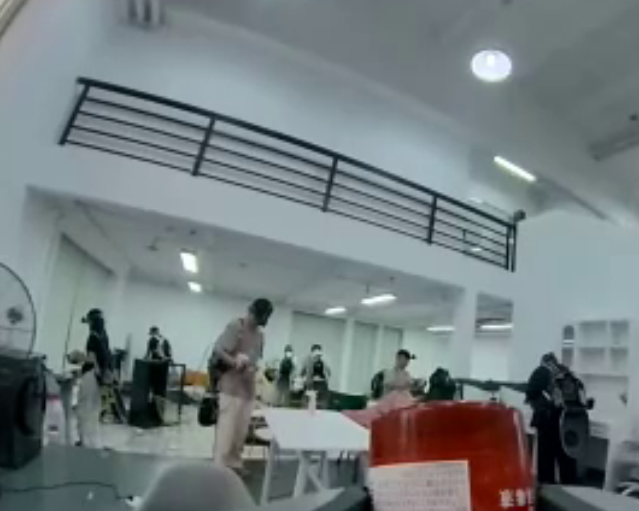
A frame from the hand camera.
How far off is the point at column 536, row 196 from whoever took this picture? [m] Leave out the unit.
7.11
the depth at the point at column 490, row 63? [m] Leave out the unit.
4.21
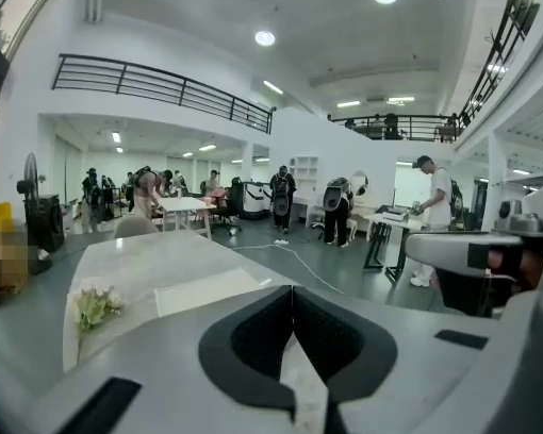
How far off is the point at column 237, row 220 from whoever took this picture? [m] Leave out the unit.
4.39
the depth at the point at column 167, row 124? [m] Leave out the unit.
3.25
